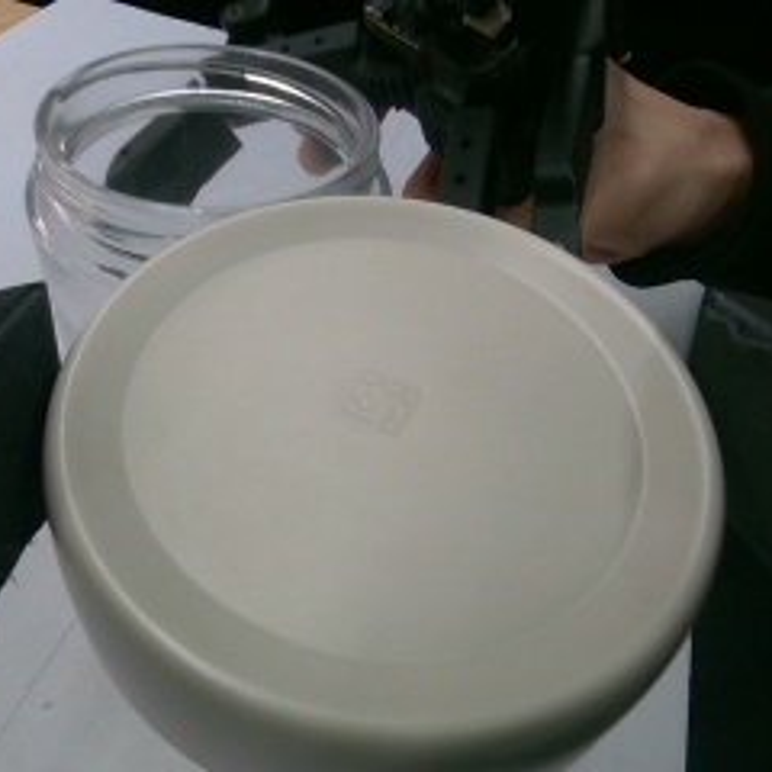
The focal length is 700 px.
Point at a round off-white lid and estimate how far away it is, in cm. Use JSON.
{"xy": [387, 477], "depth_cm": 7.7}
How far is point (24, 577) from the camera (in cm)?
24.6
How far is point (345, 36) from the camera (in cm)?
18.7
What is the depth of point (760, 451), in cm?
8.0
